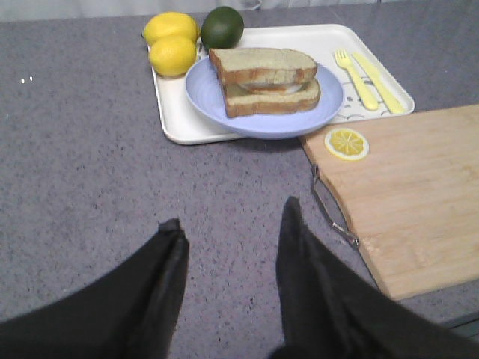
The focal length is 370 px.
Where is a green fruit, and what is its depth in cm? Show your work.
Pixel: (223, 25)
Edges: (201, 27), (243, 27)
Size in pixels = 243 − 201 = 42 px
True size ≈ 6.8 cm
Distance = focal length × true size / size in pixels = 370 × 6.8 / 42 = 59.9 cm
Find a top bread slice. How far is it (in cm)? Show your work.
Pixel: (265, 66)
Edges: (215, 66), (316, 66)
Size in pixels = 316 − 215 = 101 px
True size ≈ 13.5 cm
Distance = focal length × true size / size in pixels = 370 × 13.5 / 101 = 49.5 cm
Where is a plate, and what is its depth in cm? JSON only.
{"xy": [203, 90], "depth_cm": 52.6}
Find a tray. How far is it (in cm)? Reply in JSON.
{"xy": [185, 126], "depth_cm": 49.5}
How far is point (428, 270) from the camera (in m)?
0.369
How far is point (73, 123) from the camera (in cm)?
48.8
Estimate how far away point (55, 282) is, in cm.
34.8
